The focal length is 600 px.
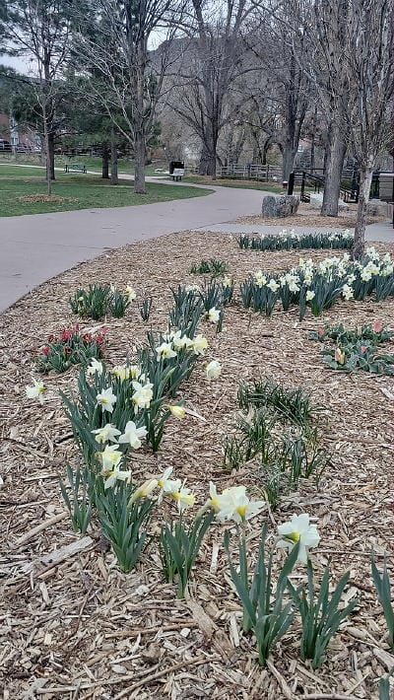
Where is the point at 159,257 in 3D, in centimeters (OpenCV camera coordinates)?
(-47, -113, 731)

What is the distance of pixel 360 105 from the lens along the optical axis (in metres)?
6.03

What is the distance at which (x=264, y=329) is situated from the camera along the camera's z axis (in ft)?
13.9

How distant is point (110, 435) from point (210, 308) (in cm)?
229

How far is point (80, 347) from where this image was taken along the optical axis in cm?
337

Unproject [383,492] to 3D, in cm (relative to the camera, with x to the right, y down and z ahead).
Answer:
(70, 54, 224)

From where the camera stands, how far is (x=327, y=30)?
6445 mm

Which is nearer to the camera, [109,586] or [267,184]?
[109,586]

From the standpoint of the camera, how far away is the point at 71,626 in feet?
5.26

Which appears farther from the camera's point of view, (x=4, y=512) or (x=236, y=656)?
(x=4, y=512)

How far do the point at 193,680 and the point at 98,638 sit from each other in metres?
0.28

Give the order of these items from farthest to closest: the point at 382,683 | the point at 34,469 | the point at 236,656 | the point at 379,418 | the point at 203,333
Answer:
the point at 203,333 → the point at 379,418 → the point at 34,469 → the point at 236,656 → the point at 382,683

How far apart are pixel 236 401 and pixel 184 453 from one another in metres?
0.57

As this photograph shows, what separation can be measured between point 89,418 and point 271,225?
997cm

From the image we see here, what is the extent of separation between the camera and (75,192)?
19516 millimetres

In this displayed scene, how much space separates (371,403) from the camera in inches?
120

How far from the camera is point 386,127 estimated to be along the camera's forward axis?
20.2 ft

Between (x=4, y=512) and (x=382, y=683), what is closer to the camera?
(x=382, y=683)

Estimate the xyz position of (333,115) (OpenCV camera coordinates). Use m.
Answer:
(1.56, -2.68, 6.82)

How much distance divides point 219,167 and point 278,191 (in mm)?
19307

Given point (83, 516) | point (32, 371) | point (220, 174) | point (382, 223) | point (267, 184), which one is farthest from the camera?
point (220, 174)

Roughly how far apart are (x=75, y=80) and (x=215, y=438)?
21.4 m

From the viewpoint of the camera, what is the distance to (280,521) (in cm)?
205
